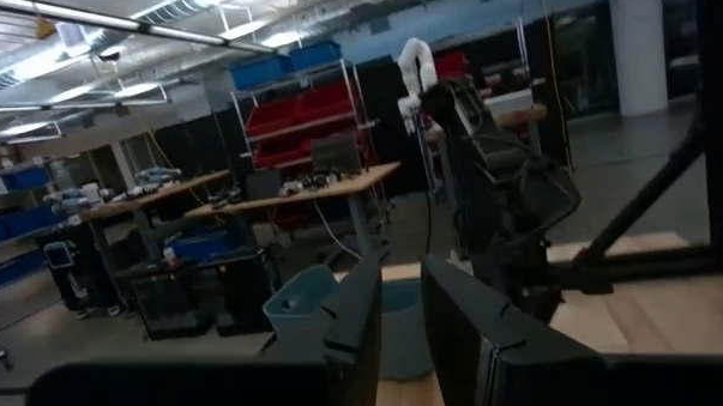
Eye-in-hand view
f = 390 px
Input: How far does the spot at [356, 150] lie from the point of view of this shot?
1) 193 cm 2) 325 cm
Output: 2
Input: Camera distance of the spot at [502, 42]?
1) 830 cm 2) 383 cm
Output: 2
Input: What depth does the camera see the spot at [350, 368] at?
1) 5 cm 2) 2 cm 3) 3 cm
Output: 1
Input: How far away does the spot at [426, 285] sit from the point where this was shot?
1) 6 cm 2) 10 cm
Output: 2
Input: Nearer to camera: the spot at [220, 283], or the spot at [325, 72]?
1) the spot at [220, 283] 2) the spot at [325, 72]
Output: 1
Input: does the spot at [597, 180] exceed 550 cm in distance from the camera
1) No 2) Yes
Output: 1
